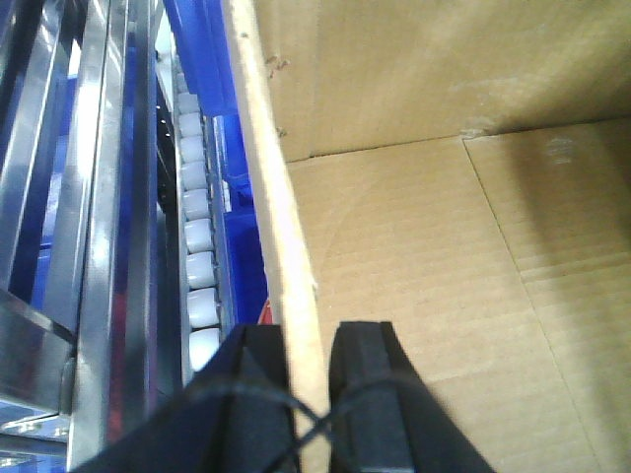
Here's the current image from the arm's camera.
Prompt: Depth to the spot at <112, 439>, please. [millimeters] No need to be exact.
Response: 321 millimeters from the camera.

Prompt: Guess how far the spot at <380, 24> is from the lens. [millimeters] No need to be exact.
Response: It's roughly 241 millimeters from the lens.

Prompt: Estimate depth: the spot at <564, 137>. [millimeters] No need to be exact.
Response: Estimated at 365 millimeters.

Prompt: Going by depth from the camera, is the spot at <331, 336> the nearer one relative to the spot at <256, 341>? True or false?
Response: False

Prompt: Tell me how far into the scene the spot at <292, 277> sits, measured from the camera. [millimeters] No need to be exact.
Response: It's about 97 millimeters away.

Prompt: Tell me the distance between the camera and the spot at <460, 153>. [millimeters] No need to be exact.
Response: Maybe 352 millimeters.

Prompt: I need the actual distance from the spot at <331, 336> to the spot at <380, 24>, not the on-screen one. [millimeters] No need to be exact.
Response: About 170 millimeters, straight-line.

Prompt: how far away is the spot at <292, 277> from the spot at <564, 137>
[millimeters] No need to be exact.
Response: Approximately 338 millimeters.

